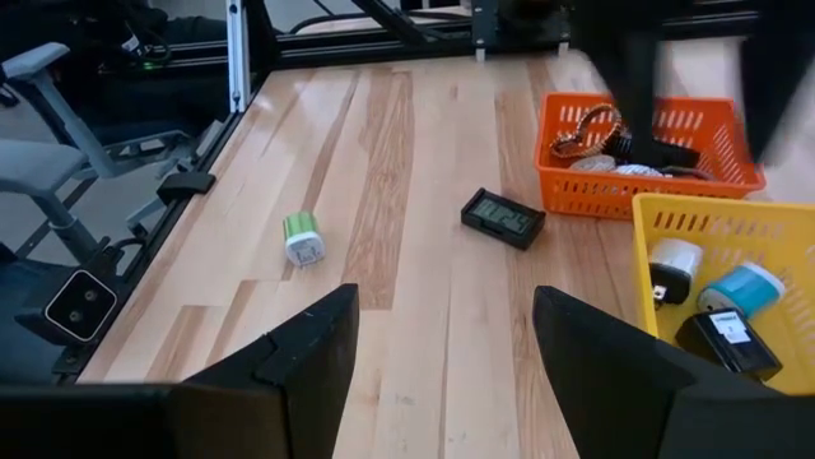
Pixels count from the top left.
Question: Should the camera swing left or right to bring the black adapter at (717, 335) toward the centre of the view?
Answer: right

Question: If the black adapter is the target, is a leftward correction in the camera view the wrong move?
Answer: yes

